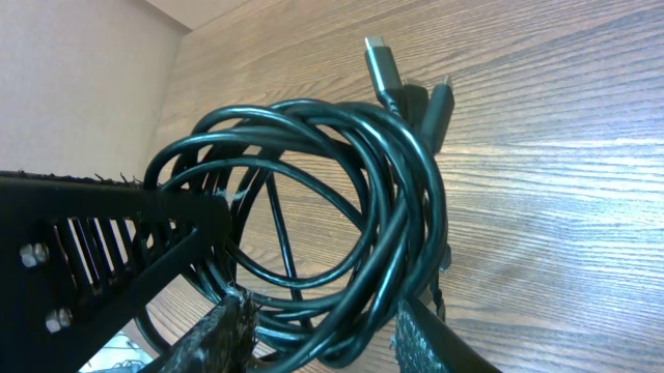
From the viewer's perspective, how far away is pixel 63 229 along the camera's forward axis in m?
0.099

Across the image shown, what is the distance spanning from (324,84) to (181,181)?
0.446 m

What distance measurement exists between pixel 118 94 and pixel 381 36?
0.741 m

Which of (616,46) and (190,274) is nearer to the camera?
(190,274)

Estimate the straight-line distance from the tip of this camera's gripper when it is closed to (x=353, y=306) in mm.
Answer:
19

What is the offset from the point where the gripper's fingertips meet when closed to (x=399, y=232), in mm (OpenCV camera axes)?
(23, -20, 13)

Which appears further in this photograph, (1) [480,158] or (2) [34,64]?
(2) [34,64]

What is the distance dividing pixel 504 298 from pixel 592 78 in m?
0.221

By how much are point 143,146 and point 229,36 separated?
1.305 ft

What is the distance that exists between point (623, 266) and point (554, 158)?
105mm

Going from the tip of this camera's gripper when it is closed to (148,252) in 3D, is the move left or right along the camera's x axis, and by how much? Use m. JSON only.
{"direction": "left", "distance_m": 0.064}

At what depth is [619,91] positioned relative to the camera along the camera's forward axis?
0.968 feet

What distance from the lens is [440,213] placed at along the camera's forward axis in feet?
0.343

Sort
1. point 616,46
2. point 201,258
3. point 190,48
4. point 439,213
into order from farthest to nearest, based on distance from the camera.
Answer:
1. point 190,48
2. point 616,46
3. point 201,258
4. point 439,213

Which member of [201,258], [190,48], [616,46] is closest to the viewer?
[201,258]

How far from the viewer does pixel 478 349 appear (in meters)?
0.317

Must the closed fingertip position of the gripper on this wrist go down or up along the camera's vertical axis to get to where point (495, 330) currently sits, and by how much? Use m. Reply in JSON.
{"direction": "down", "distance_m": 0.101}

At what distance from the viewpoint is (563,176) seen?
1.005 feet

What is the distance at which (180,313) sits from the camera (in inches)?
25.71

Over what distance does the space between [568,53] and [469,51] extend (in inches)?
3.95

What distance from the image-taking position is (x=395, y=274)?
0.353ft

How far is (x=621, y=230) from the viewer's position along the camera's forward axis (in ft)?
0.894

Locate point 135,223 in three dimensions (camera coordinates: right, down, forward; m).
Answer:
(-0.066, 0.013, 0.115)

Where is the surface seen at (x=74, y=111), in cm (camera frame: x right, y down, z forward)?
(-62.1, -17.9, 81.3)

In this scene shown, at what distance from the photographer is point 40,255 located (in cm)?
9.3

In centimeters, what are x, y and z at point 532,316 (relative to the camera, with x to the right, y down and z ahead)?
(18.1, 11.7, 29.7)

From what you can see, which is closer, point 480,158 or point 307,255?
point 480,158
